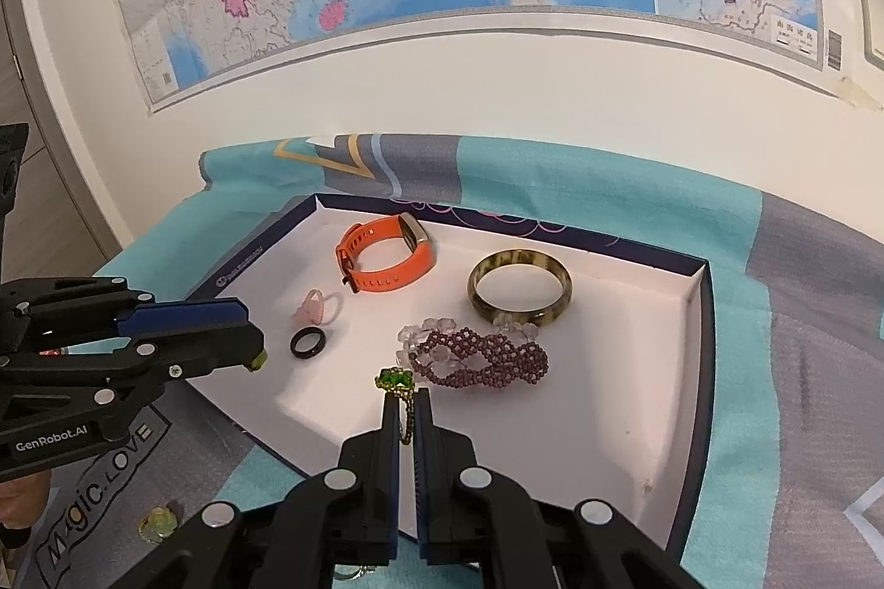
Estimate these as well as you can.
Can I get the width of the orange watch, in centimetres? Roughly is fine.
Answer: 6 centimetres
